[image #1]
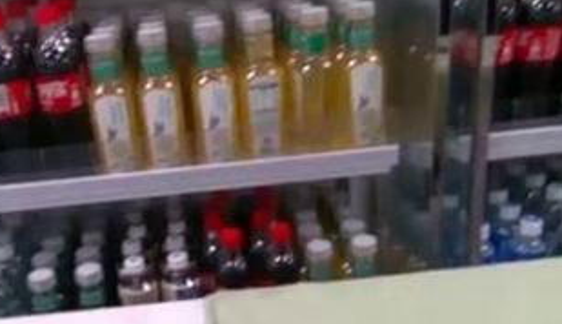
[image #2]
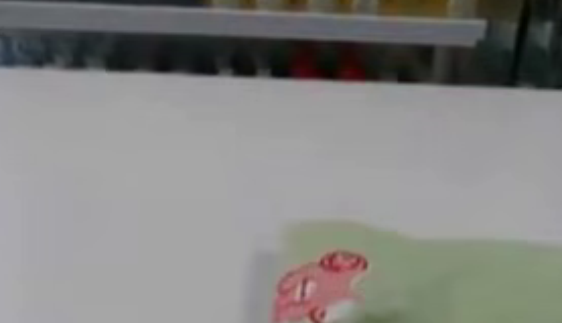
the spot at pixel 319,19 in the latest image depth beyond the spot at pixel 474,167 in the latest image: 0.61 m
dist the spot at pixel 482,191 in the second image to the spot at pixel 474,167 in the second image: 0.03 m
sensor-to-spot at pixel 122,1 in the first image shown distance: 1.10 m
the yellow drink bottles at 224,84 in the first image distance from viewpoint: 0.85 m
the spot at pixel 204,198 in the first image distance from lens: 1.06 m
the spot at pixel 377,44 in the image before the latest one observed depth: 0.90 m
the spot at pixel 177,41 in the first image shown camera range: 0.89 m
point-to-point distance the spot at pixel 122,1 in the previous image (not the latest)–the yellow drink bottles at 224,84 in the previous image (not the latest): 0.38 m
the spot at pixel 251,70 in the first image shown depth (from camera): 0.86 m
